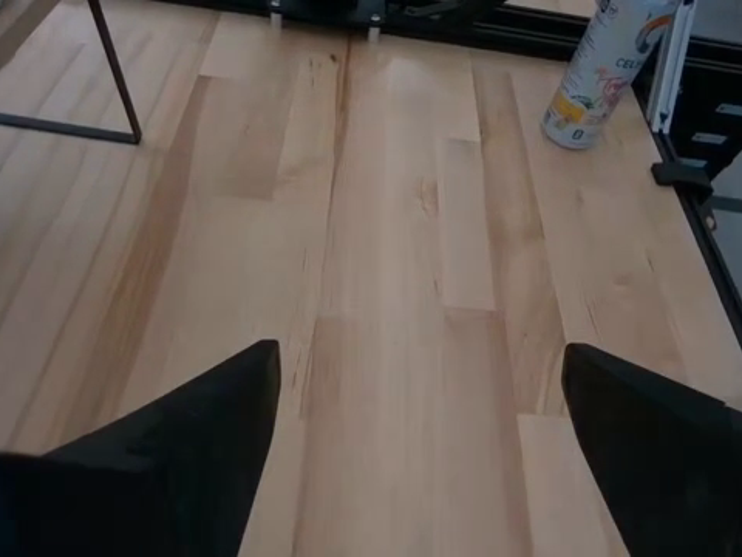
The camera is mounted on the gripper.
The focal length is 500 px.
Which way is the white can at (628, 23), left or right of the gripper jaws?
right

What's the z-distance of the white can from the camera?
39.3cm

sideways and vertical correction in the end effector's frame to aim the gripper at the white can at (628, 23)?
right: 17.8cm, up: 11.5cm

